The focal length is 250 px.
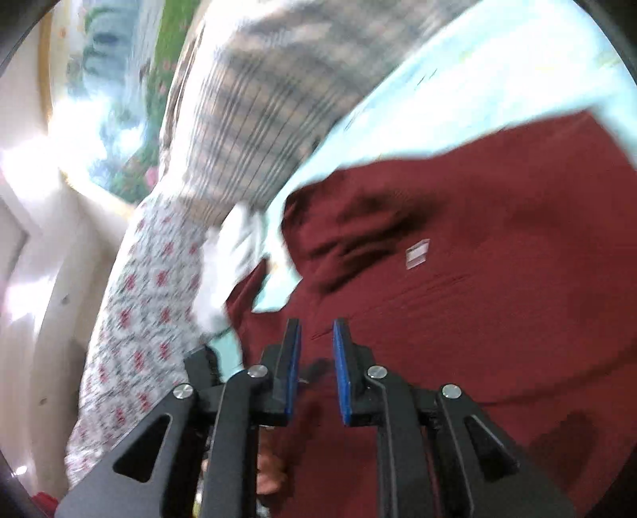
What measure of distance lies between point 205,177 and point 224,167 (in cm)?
8.3

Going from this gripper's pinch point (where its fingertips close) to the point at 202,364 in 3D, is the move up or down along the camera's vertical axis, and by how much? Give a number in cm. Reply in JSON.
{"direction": "down", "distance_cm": 6.1}

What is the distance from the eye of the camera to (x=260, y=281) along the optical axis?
547mm

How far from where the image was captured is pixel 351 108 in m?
0.369

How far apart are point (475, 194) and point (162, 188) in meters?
0.921

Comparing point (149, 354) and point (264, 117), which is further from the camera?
point (149, 354)

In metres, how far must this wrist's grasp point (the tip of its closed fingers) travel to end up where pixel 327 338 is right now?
0.150

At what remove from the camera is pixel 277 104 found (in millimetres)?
381

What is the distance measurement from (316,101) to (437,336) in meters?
0.412

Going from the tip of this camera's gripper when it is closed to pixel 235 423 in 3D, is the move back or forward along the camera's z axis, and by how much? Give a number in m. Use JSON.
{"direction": "back", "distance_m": 0.076}

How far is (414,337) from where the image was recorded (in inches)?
7.21

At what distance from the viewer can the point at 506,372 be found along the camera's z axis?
0.346 feet

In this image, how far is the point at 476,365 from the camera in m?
0.127

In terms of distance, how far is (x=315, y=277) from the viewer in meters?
0.311

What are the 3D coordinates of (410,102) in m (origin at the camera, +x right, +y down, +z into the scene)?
(0.129, -0.226, 0.267)

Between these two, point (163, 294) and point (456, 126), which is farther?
point (163, 294)

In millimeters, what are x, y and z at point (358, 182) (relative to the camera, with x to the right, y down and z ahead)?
(48, -98, 273)

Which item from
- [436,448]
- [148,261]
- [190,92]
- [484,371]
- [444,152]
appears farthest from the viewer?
[148,261]

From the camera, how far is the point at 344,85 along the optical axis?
1.091ft

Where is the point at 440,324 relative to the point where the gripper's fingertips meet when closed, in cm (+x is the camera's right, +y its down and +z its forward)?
(9.3, 0.8, 3.9)

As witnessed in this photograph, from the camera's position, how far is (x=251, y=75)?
0.327 m

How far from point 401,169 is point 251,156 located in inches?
15.14

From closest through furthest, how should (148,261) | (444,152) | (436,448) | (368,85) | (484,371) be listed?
1. (436,448)
2. (484,371)
3. (444,152)
4. (368,85)
5. (148,261)

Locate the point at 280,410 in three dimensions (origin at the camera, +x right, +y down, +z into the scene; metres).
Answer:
(-0.011, 0.044, 0.066)

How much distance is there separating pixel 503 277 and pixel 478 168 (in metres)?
0.097

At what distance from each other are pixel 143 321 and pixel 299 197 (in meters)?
0.540

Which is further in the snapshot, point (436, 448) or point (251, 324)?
point (251, 324)
